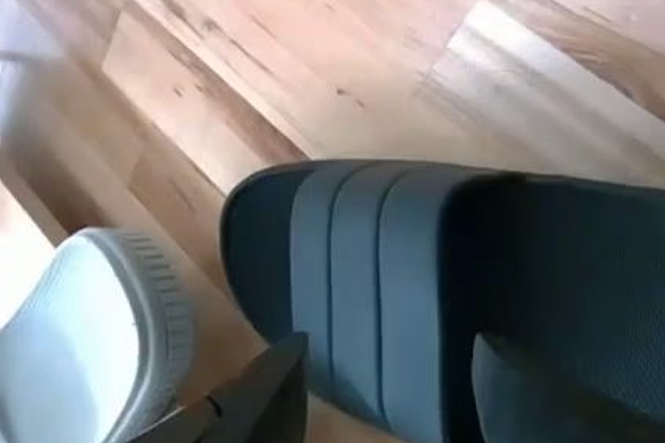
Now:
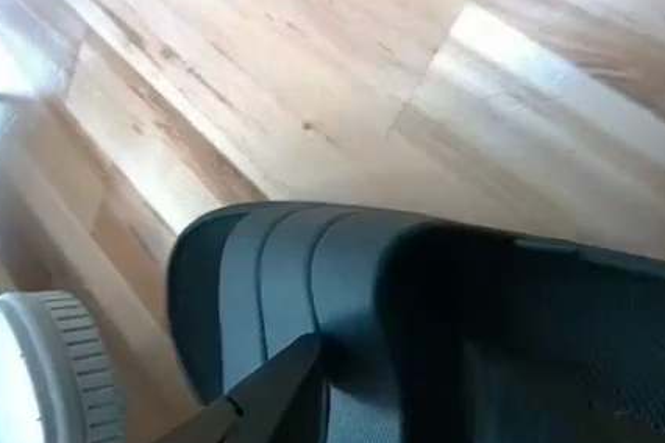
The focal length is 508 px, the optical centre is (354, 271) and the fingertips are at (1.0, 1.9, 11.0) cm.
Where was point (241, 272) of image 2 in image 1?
[313, 222]
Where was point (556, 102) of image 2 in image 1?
[545, 77]
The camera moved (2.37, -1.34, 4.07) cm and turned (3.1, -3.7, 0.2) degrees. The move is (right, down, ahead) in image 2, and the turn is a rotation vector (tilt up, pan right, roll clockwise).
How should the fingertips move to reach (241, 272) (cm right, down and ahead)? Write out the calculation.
Same point in image 1: (313, 222)
Lens distortion: small
Corrected for the turn = (313, 222) rotated by (-3.1, 3.7, -0.2) degrees = (346, 250)
Disparity in x = 346 - 241 = 105 px
Pixels from centre = 346 - 354 = -8 px
Depth = (focal length × move right - pixels from centre × move ahead) / disparity = (508 × 2.37 - (-8) × 4.07) / 105 = (1203.96 - (-32.56)) / 105 = 1236.52 / 105 = 11.8 cm
Right of the camera = (x - centre x) × depth / focal length = (241 - 354) × 11.8 / 508 = -2.6 cm
Down from the camera = (y - centre y) × depth / focal length = (272 - 271) × 11.8 / 508 = 0.0 cm
Offset = (right, down, depth) - fingertips = (-2.6, 0.0, 11.8) - (1.0, 1.9, 11.0) = (-3.6, -1.9, 0.8) cm
Would closing now pinch that exact spot? maybe
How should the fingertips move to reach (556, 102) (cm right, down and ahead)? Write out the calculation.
Same point in image 1: (545, 77)
Lens distortion: small
Corrected for the turn = (545, 77) rotated by (-3.1, 3.7, -0.2) degrees = (579, 102)
Disparity in x = 579 - 556 = 23 px
Pixels from centre = 579 - 354 = 225 px
Depth = (focal length × move right - pixels from centre × move ahead) / disparity = (508 × 2.37 - 225 × 4.07) / 23 = (1203.96 - 915.75) / 23 = 288.21 / 23 = 12.5 cm
Right of the camera = (x - centre x) × depth / focal length = (556 - 354) × 12.5 / 508 = 5.0 cm
Down from the camera = (y - centre y) × depth / focal length = (102 - 271) × 12.5 / 508 = -4.2 cm
Offset = (right, down, depth) - fingertips = (5.0, -4.2, 12.5) - (1.0, 1.9, 11.0) = (4.0, -6.1, 1.5) cm
Would closing now pinch that exact spot? no
